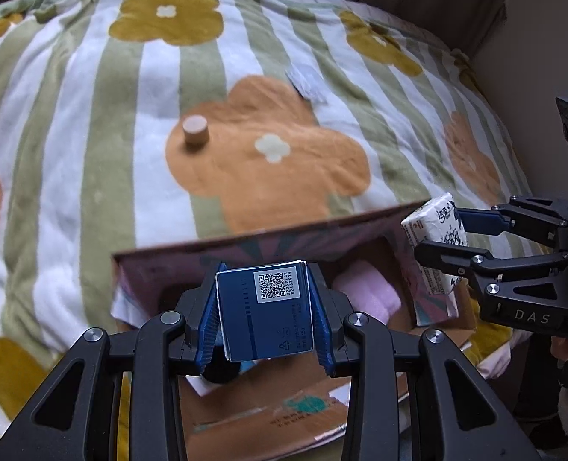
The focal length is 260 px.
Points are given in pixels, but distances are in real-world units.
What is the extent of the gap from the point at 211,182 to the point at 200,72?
0.21 metres

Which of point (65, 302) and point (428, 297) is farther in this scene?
point (428, 297)

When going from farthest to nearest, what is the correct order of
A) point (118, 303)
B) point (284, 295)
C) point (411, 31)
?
point (411, 31) > point (118, 303) > point (284, 295)

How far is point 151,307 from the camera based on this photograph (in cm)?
23.6

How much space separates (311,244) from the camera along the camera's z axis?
0.860ft

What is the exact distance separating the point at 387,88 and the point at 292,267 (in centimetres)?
55.9

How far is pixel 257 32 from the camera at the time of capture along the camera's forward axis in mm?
441

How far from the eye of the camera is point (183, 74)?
34.9 centimetres

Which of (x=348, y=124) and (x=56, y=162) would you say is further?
(x=348, y=124)

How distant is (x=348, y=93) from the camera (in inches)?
17.86

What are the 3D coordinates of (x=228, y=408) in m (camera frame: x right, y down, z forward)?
(-0.056, 0.196, 0.235)

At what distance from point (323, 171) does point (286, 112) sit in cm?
12.0

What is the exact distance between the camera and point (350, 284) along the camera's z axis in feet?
0.98

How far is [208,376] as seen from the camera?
0.21m

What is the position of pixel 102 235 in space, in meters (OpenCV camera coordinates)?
(-0.208, 0.010, 0.252)

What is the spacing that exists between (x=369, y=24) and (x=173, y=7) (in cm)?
57.6

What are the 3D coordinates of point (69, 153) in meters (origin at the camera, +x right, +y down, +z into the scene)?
(-0.292, -0.099, 0.259)

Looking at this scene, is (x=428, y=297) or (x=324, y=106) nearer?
(x=428, y=297)

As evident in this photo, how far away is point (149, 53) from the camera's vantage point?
1.109ft

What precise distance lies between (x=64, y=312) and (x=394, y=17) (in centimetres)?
121.7

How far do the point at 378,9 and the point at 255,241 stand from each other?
1.02 m

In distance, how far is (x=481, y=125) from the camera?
1.975 feet

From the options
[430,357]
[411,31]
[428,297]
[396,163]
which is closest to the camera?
[430,357]
